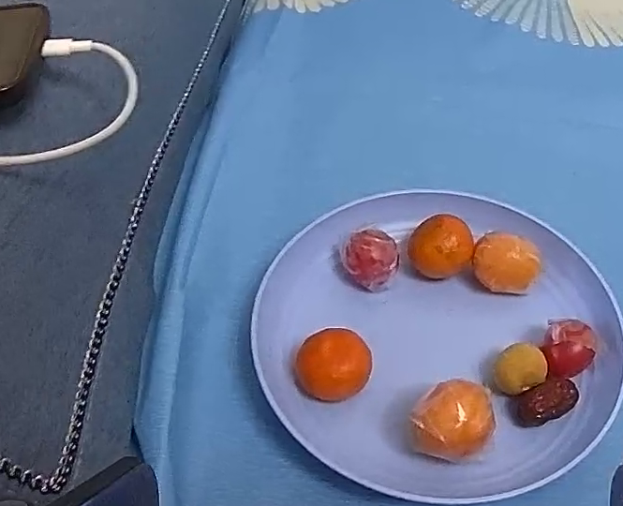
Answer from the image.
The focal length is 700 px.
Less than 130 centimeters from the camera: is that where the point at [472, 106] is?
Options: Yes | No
Yes
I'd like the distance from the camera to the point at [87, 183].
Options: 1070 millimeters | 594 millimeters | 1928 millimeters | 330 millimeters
330 millimeters
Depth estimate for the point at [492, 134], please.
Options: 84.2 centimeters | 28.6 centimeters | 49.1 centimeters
49.1 centimeters
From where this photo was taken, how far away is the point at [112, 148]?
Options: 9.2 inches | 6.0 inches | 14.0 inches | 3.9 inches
14.0 inches
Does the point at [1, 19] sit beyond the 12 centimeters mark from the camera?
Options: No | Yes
Yes
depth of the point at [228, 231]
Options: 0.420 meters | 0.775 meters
0.420 meters
